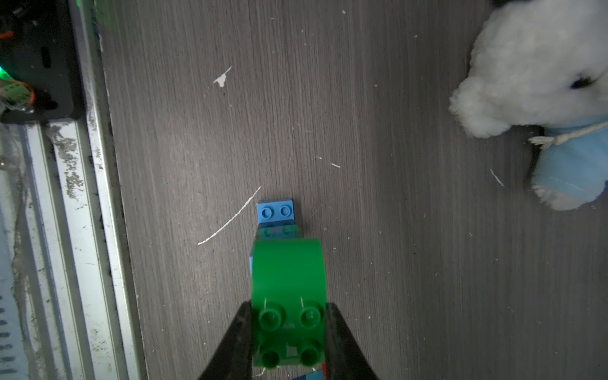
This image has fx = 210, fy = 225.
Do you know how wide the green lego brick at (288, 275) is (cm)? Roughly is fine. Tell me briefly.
I'd say 3cm.

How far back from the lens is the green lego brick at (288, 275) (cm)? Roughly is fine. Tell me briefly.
About 9cm.

